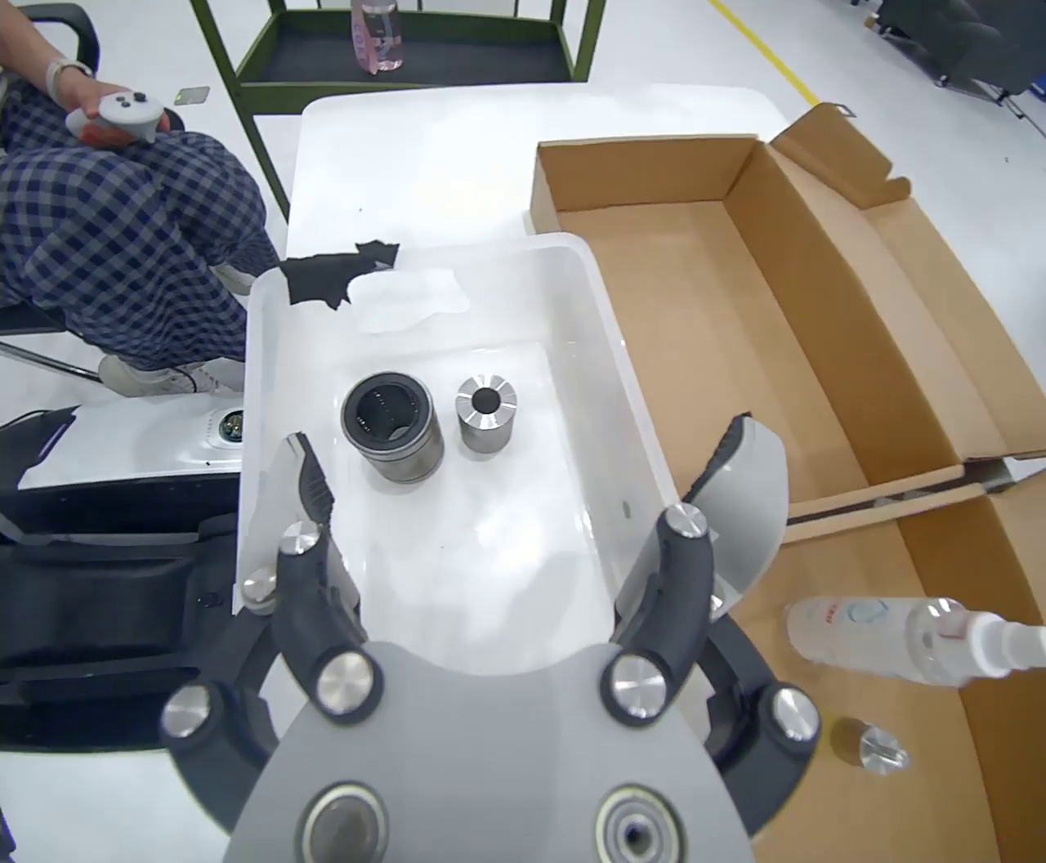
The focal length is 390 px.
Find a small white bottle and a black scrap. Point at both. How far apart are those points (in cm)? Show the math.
Small white bottle: at (892, 623), depth: about 16.8 cm
Black scrap: at (339, 274), depth: about 22.5 cm
Difference in the image plane: about 33.5 cm
Depth difference = 22.5 - 16.8 = 5.7 cm
Distance = sqrt(difference in the image plane^2 + depth difference^2) = sqrt(33.5^2 + 5.7^2) = 34.0 cm
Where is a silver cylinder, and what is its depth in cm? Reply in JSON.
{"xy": [486, 412], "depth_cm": 24.2}
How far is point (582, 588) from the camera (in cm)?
24.8
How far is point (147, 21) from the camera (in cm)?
160.8
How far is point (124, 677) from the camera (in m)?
0.452
